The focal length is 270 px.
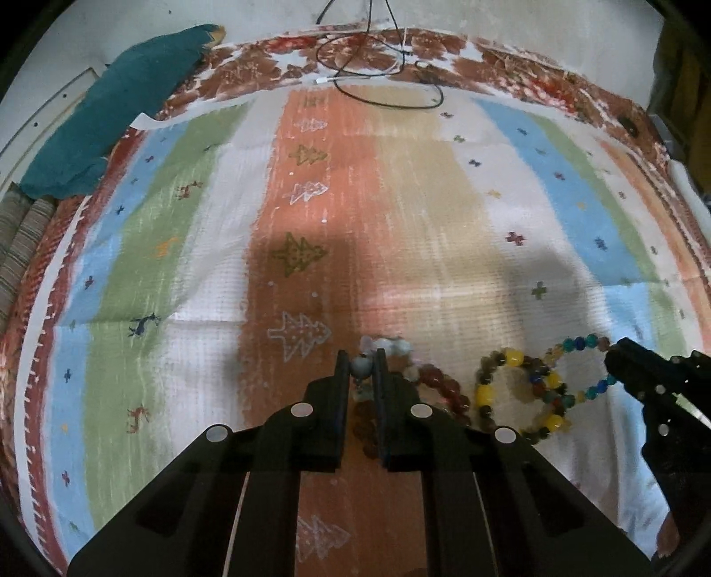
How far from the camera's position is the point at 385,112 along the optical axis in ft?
1.03

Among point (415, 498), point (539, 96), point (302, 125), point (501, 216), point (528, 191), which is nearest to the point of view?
point (415, 498)

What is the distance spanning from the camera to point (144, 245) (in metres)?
0.21

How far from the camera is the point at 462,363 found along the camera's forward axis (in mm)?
171

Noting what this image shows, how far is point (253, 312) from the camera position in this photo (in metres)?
0.18

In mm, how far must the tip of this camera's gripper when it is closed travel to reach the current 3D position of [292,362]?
59

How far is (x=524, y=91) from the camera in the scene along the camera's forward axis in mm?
429

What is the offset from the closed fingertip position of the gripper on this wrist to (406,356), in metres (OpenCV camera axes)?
(0.031, 0.007, 0.043)

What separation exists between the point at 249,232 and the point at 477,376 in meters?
0.21

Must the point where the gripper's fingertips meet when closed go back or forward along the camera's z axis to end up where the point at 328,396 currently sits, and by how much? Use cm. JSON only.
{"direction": "back", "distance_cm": 4.8}

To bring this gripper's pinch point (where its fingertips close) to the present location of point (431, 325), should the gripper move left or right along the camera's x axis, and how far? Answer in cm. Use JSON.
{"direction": "right", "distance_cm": 4.9}

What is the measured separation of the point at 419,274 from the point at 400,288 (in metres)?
0.02

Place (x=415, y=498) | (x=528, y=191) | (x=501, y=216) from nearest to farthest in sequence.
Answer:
(x=415, y=498) < (x=501, y=216) < (x=528, y=191)

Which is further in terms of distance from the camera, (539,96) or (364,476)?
(539,96)

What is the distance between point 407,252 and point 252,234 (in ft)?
0.42

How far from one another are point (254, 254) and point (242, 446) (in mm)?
170

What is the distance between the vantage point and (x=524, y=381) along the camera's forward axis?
16.4cm

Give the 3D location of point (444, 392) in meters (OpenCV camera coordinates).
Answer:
(0.054, 0.064, 0.162)

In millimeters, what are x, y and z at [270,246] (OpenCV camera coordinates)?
(-72, -37, 208)

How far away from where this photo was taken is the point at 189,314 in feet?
0.59

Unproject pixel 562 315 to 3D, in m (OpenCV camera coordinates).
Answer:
(0.169, 0.019, 0.183)

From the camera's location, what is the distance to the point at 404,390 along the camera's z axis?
3.36 inches

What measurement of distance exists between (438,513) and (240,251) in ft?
0.71

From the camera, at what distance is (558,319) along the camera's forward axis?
0.596 feet

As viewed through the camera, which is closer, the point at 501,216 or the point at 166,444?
the point at 166,444

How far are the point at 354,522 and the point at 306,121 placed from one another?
1.337 feet

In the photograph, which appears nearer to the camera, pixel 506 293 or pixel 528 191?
pixel 506 293
